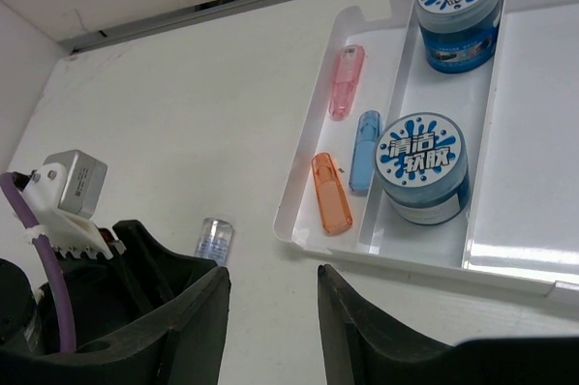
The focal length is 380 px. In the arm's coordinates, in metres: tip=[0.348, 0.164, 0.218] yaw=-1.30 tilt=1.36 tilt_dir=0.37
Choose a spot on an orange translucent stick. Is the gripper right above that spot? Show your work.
Orange translucent stick: at (337, 221)
Where the gripper would land: (388, 343)
Error right in the picture ≈ -0.028 m
Error up in the picture ≈ 0.106 m
Picture right, in the arm's axes = (cos(yaw), sin(yaw)) = (cos(-1.30), sin(-1.30)) = (0.267, -0.964)
Picture up, in the arm's axes = (-sin(yaw), cos(yaw)) = (0.964, 0.267)
Move = error right × picture right + error up × picture up = -0.028 × (0.267, -0.964) + 0.106 × (0.964, 0.267) = (0.095, 0.055) m
Target = tip + move = (0.348, 0.164) + (0.095, 0.055) = (0.443, 0.219) m
Distance to move = √(0.095² + 0.055²) = 0.110 m
Lined up (within 0.02 m)? 0.110 ≥ 0.02, so no
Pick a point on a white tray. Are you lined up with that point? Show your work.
White tray: at (522, 228)
Where the gripper would land: (388, 343)
Error right in the picture ≈ 0.112 m
Error up in the picture ≈ 0.073 m
Picture right, in the arm's axes = (cos(yaw), sin(yaw)) = (cos(-1.30), sin(-1.30)) = (0.267, -0.964)
Picture up, in the arm's axes = (-sin(yaw), cos(yaw)) = (0.964, 0.267)
Move = error right × picture right + error up × picture up = 0.112 × (0.267, -0.964) + 0.073 × (0.964, 0.267) = (0.100, -0.088) m
Target = tip + move = (0.348, 0.164) + (0.100, -0.088) = (0.448, 0.076) m
Distance to move = √(0.100² + (-0.088)²) = 0.133 m
Lined up (within 0.02 m)? 0.133 ≥ 0.02, so no
